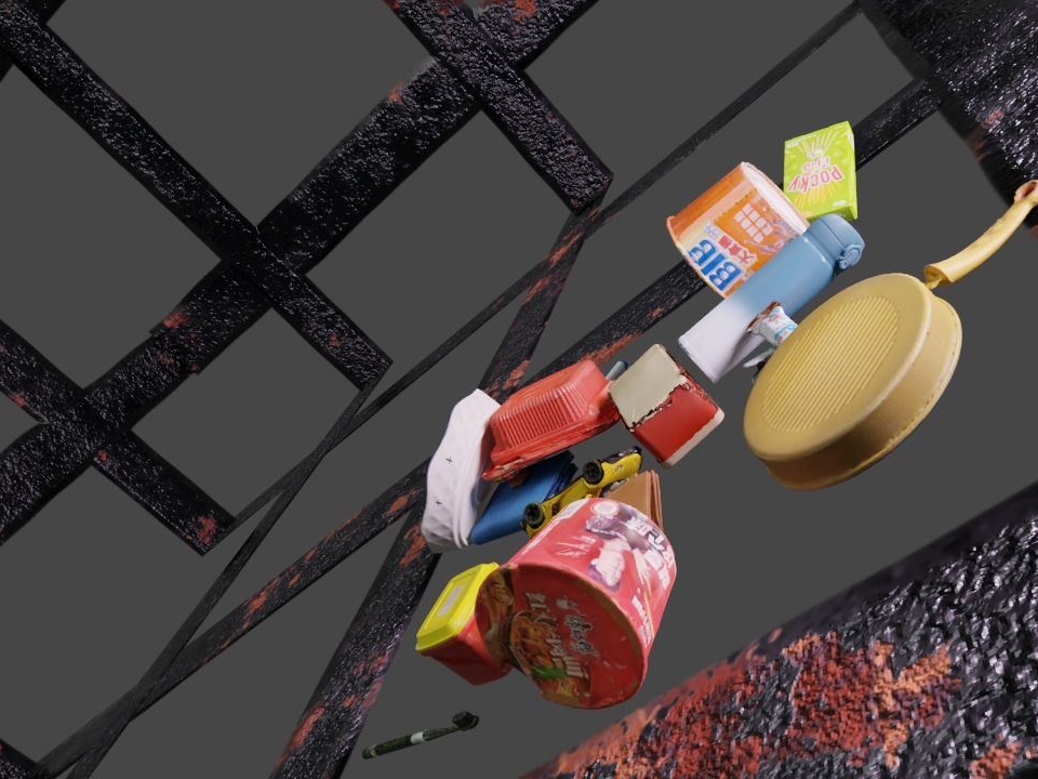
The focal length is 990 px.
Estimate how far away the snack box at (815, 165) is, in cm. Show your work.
Edges: (846, 121), (846, 219)
True size parallel to the image plane: about 12.1 cm
Apparent size = 219 - 121 = 98 px
Distance = focal length * true size / apparent size = 990 * 12.1 / 98 = 122.2 cm
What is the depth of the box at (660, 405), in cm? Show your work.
Edges: (628, 367), (698, 444)
True size parallel to the image plane: about 11.0 cm
Apparent size = sqrt((698 - 628)^2 + (444 - 367)^2) = 104 px
Distance = focal length * true size / apparent size = 990 * 11.0 / 104 = 104.7 cm
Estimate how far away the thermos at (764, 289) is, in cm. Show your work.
Edges: (695, 363), (852, 227)
True size parallel to the image plane: about 22.4 cm
Apparent size = sqrt((852 - 695)^2 + (363 - 227)^2) = 208 px
Distance = focal length * true size / apparent size = 990 * 22.4 / 208 = 106.6 cm
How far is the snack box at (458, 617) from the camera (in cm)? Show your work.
Edges: (478, 564), (478, 685)
True size parallel to the image plane: about 11.2 cm
Apparent size = 685 - 564 = 121 px
Distance = focal length * true size / apparent size = 990 * 11.2 / 121 = 91.6 cm
